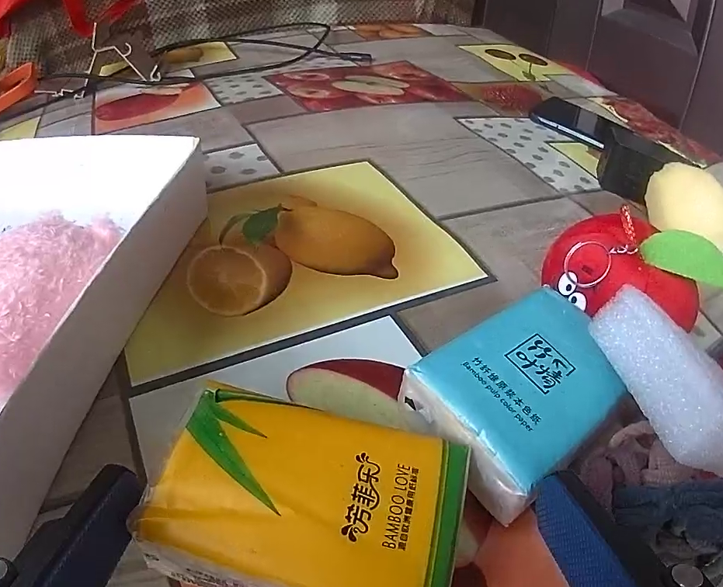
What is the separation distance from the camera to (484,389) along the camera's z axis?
128 millimetres

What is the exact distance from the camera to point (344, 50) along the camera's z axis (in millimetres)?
506

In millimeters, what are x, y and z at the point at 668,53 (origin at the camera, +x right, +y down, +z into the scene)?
(516, -418, 611)

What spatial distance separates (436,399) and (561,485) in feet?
0.141

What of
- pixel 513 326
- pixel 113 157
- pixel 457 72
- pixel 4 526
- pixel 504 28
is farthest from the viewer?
pixel 504 28

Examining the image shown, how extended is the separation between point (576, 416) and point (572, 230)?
0.284 feet

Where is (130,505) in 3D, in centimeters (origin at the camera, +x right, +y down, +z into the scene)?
(-5.3, 4.8, 9.3)

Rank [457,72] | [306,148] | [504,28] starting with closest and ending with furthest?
[306,148] < [457,72] < [504,28]

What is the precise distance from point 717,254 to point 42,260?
9.69 inches

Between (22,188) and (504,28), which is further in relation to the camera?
(504,28)

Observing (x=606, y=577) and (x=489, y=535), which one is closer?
(x=606, y=577)

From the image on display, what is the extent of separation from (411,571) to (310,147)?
0.263 meters

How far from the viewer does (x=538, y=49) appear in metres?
0.835

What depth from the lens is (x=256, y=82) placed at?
1.316 ft

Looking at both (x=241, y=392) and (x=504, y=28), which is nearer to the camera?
(x=241, y=392)

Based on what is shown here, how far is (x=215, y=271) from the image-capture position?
200 mm

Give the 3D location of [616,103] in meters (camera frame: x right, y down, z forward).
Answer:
(0.290, -0.223, 0.461)

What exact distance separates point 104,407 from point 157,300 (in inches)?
2.14

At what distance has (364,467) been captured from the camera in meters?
0.107

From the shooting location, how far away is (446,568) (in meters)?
0.091

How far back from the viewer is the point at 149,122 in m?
0.332

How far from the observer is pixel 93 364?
0.139m

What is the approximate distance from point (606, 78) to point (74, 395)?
0.939 m
